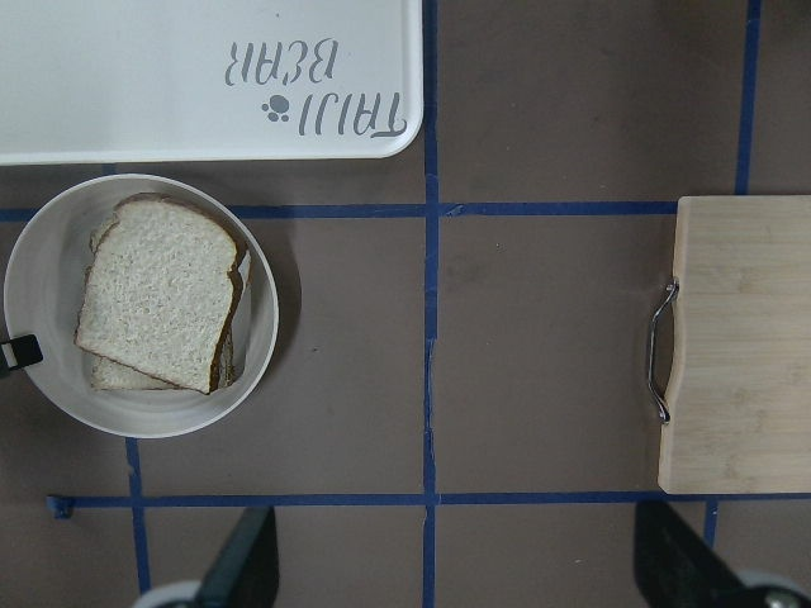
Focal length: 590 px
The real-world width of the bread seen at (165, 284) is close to 113 mm.
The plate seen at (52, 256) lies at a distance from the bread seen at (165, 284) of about 99 mm.
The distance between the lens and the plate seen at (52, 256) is 446 mm.
